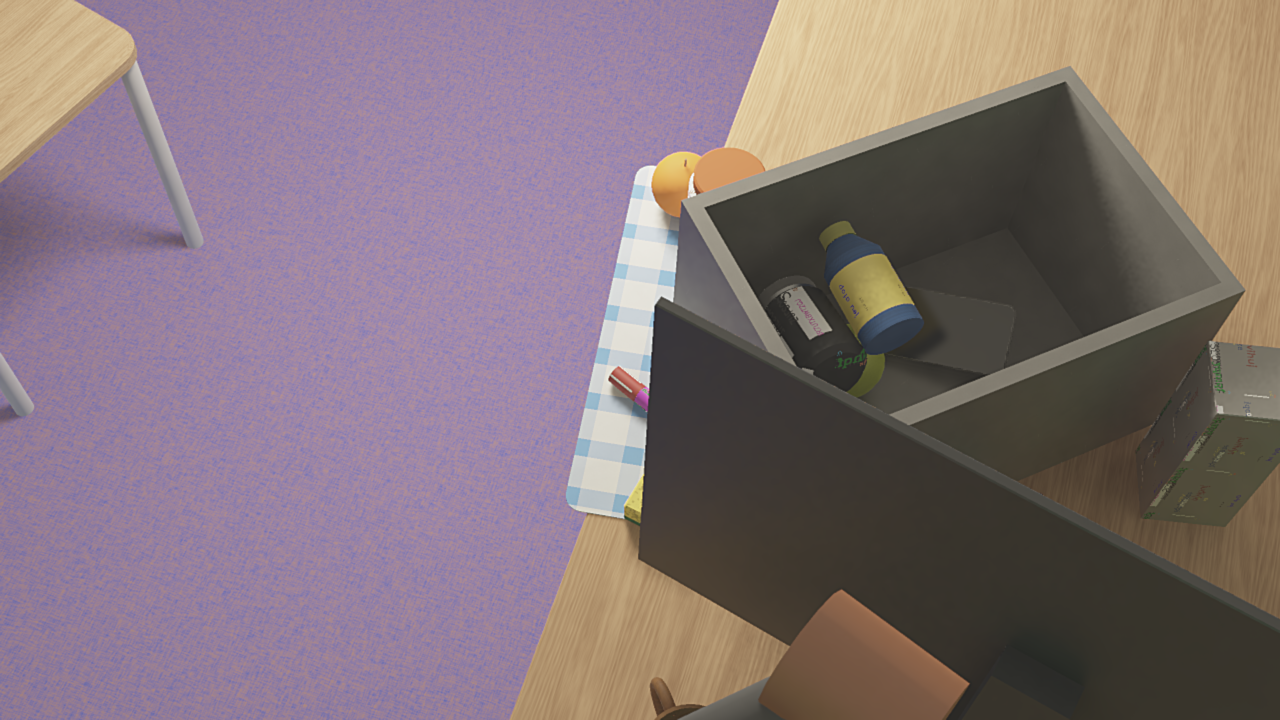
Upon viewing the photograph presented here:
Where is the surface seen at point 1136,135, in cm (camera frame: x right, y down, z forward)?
(52.1, -23.5, 158.0)

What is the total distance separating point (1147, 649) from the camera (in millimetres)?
898

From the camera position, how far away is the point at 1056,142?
1369 mm

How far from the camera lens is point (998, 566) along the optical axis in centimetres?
92.0

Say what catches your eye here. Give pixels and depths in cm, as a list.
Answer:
- jar [814,331]: 128.4 cm
- bottle [868,290]: 127.4 cm

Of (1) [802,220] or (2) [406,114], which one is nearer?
(1) [802,220]

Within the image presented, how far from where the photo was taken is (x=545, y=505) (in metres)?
2.24

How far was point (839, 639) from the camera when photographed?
0.65m

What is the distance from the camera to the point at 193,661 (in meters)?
2.10

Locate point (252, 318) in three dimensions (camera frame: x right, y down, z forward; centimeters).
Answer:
(-61.6, -6.6, 239.5)

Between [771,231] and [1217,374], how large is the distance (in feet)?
1.26

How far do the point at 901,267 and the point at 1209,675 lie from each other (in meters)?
0.66

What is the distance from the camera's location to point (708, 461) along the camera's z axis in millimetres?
1027

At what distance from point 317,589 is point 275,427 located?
27.9 cm

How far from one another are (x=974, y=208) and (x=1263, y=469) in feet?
1.19

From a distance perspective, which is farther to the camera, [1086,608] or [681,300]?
[681,300]

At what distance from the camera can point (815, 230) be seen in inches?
53.08
